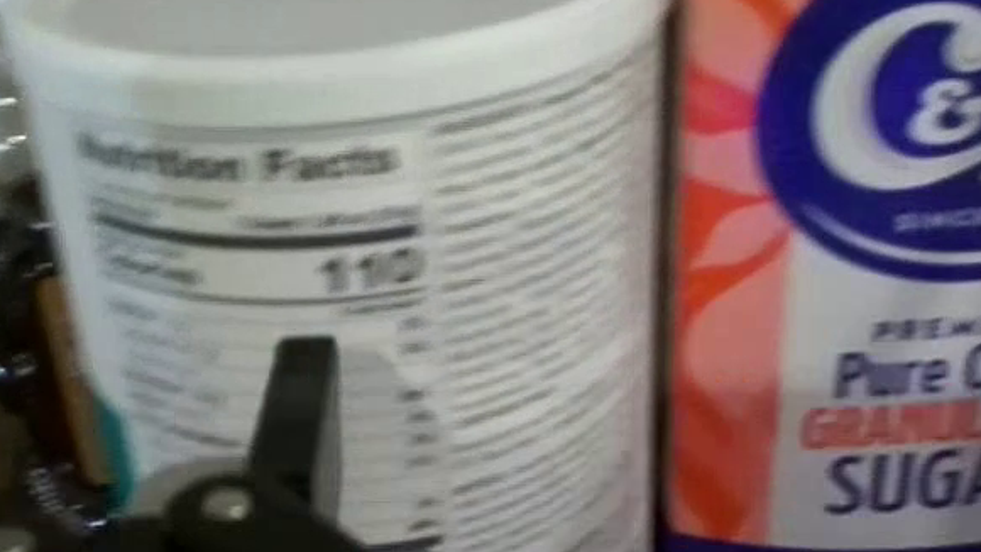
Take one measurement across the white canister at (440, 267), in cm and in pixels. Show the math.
Actual span ≈ 9.1 cm
Edges: (56, 253), (654, 275)
Span in the image = √((654 − 56)² + (275 − 253)²) = 598 px
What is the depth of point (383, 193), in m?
0.159
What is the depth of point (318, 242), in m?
0.162
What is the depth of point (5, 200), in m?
0.252
